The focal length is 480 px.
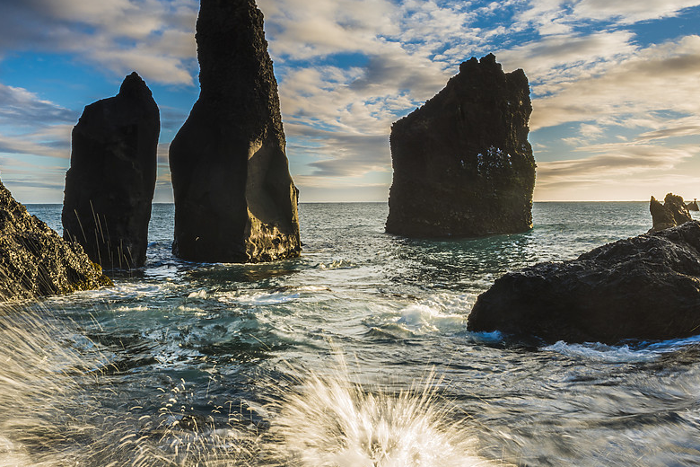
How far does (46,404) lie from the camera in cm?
382

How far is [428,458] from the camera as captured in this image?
11.0 feet

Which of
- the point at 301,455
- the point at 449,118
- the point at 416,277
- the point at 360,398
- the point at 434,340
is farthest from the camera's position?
the point at 449,118

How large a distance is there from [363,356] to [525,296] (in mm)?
2678

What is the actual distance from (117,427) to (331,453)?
1.62 metres

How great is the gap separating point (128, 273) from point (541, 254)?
15.1 meters

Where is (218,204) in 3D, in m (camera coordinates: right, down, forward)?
(-5.05, -1.13, 17.47)

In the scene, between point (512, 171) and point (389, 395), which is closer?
point (389, 395)

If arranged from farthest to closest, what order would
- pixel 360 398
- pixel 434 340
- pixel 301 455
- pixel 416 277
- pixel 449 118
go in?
pixel 449 118 > pixel 416 277 > pixel 434 340 > pixel 360 398 > pixel 301 455

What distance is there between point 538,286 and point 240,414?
4.90 m

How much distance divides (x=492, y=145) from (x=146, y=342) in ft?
123

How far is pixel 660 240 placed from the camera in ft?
25.6

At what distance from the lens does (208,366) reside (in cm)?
525

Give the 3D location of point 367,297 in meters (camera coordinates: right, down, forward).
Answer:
(0.29, 1.30, 10.08)

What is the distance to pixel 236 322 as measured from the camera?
7463mm

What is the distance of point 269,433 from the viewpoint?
3626 millimetres

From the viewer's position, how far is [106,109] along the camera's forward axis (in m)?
14.5

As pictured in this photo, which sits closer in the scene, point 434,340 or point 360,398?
point 360,398

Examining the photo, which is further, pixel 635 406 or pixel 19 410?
pixel 635 406

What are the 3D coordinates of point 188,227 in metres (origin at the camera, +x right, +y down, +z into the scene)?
(-6.41, -0.25, 17.97)

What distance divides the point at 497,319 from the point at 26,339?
6.34 m

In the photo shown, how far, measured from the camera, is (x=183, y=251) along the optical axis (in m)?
18.1

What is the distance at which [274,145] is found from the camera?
19.0 metres
